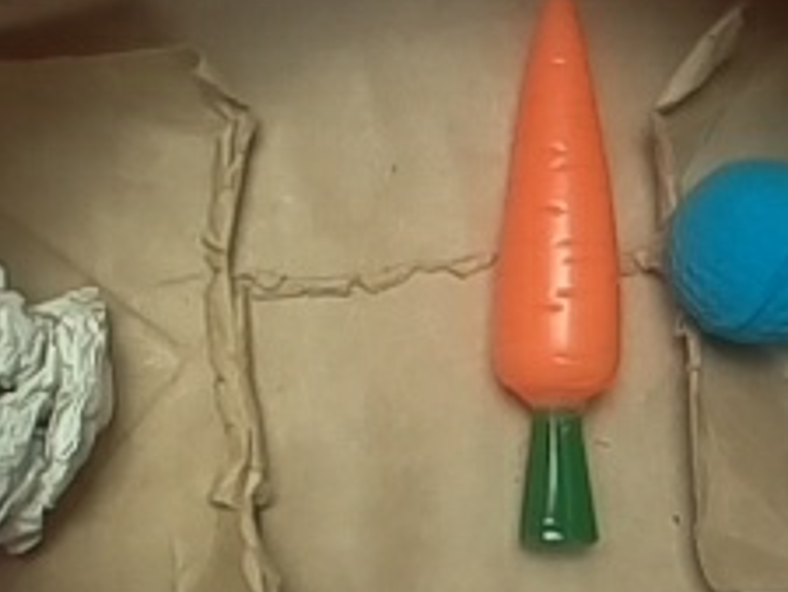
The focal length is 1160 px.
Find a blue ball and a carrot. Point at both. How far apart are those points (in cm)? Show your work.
Blue ball: pixel (761, 236), depth ≈ 22.9 cm
Carrot: pixel (558, 222), depth ≈ 24.7 cm
Offset in the image plane ≈ 3.8 cm
Depth offset = 24.7 - 22.9 = 1.8 cm
Total distance = √(offset in the image plane² + depth offset²) = √(3.8² + 1.8²) = 4.2 cm
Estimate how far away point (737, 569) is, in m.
0.26
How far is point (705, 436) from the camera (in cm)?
25.9
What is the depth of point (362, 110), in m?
0.27
